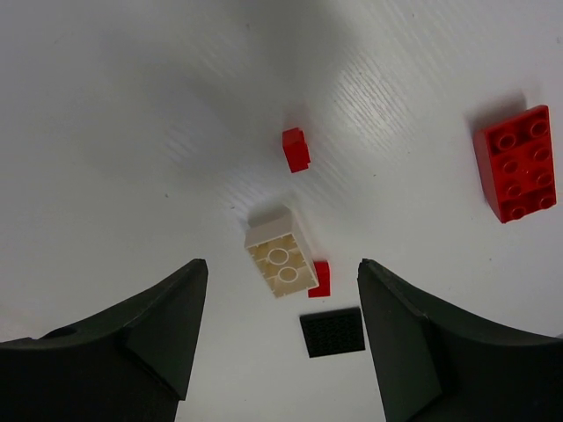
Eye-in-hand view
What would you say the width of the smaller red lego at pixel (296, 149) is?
0.012 meters
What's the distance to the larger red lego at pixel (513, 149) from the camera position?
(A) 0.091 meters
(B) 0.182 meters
B
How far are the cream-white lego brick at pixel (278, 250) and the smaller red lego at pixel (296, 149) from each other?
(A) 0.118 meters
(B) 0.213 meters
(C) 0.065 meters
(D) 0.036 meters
C
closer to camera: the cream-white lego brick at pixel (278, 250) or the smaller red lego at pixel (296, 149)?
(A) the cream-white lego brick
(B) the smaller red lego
B
